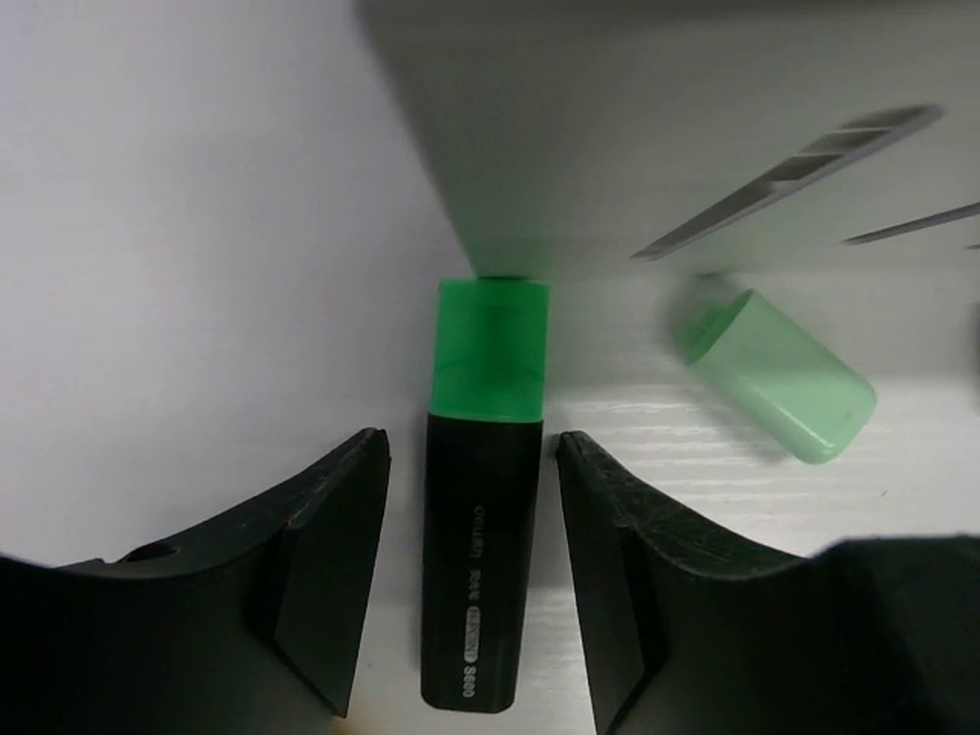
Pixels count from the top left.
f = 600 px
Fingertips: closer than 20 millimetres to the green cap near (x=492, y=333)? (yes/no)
No

